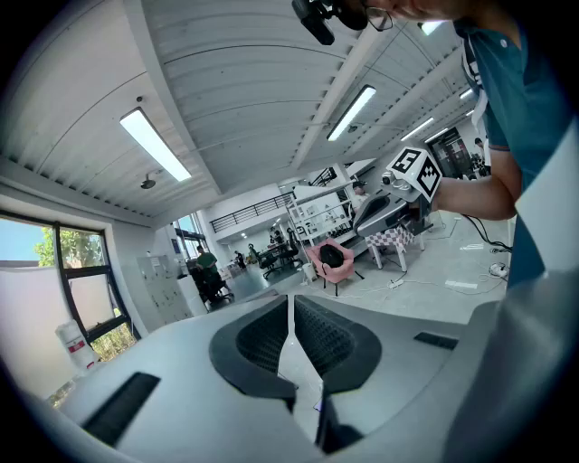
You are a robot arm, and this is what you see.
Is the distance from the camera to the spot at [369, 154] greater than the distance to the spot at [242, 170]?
Yes.
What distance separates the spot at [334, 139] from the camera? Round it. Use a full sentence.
From the viewpoint of this photo, the spot at [334, 139] is 2.4m away.
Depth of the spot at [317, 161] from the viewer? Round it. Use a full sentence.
Looking through the camera, the spot at [317, 161] is about 4.0m away.
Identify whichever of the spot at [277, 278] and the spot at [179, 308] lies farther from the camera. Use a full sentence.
Seen from the camera, of the spot at [277, 278] and the spot at [179, 308] the further one is the spot at [277, 278].
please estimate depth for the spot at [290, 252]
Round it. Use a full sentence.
Relative to the camera, the spot at [290, 252] sits at a depth of 4.6m.
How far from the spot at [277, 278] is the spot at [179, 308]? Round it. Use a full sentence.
A straight line from the spot at [179, 308] to the spot at [277, 278] would be 2.7m long.
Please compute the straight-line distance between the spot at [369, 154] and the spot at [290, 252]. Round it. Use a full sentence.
The distance separating the spot at [369, 154] and the spot at [290, 252] is roughly 5.1m.
